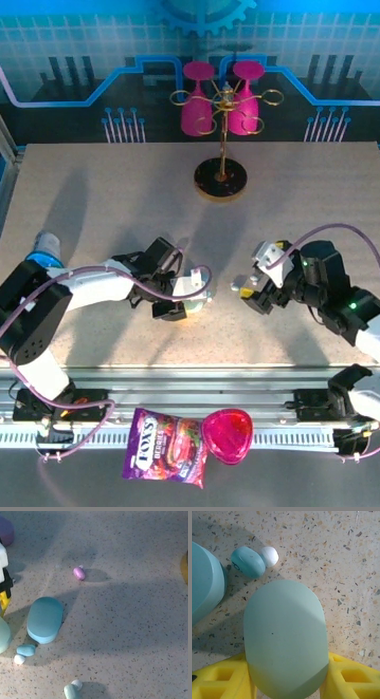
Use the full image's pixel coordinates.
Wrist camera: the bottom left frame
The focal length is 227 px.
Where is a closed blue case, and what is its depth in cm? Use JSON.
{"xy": [44, 619], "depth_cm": 27.0}
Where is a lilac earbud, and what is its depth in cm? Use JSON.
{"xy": [79, 573], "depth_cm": 33.8}
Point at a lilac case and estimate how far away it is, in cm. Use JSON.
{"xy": [0, 528], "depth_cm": 33.3}
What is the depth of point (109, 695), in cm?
26.7
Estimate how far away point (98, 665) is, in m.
0.284
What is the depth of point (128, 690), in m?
0.276
